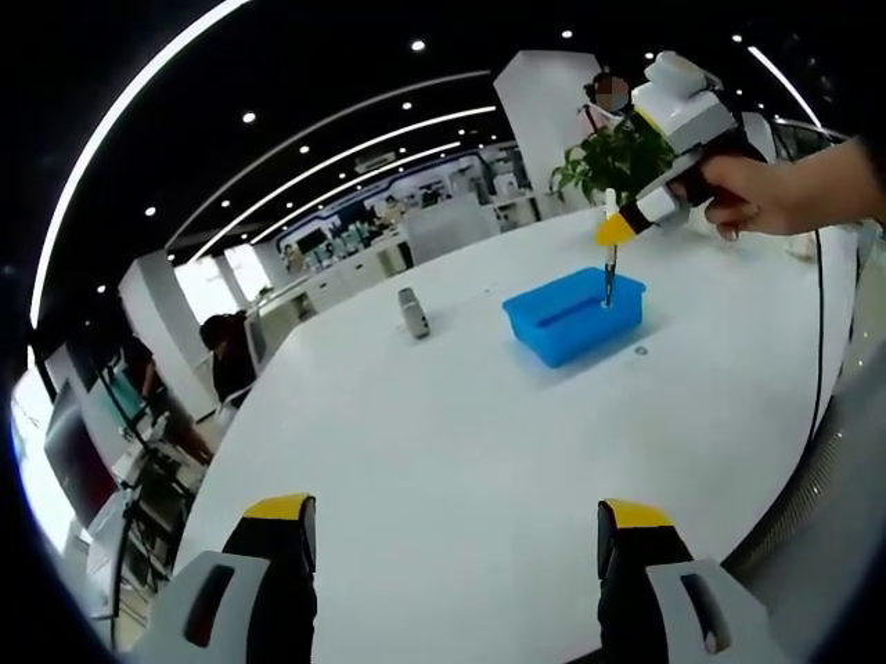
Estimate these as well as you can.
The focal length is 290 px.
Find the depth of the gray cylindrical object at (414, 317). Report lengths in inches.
19.6

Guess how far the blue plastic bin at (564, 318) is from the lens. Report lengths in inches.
15.9

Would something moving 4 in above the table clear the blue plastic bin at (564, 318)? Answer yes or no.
yes

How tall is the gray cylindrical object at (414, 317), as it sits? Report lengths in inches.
2.7

